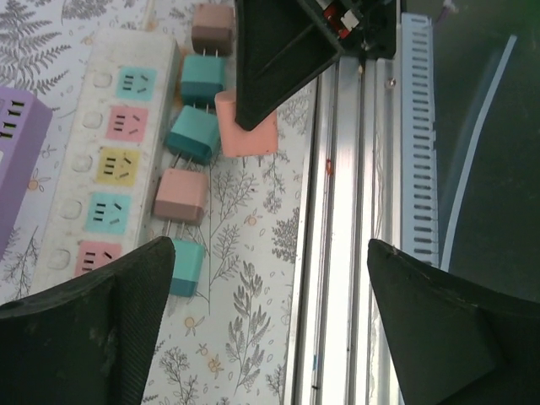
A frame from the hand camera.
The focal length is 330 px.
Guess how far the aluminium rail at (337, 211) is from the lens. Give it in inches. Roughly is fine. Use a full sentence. The aluminium rail at (337, 211) is at a depth of 13 in.
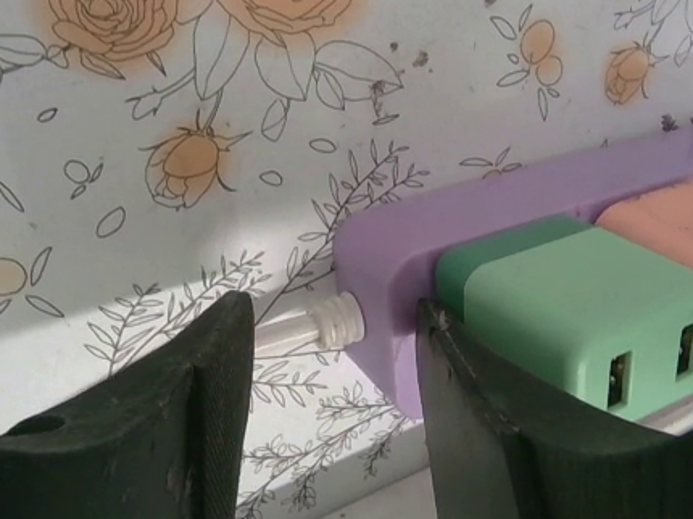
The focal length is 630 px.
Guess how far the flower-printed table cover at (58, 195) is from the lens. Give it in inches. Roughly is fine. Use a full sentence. The flower-printed table cover at (58, 195) is at a depth of 5 in.
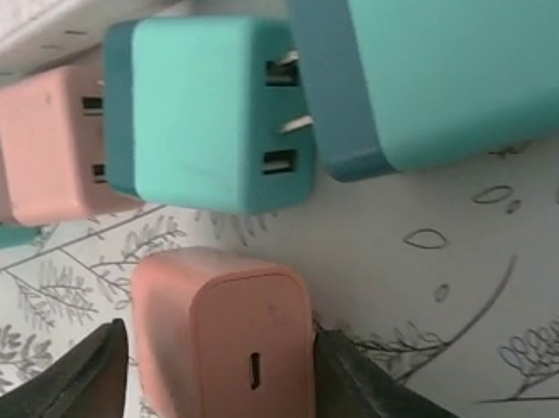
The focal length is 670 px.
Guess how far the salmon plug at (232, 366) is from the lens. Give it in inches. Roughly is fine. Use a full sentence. The salmon plug at (232, 366) is at a depth of 5 in.
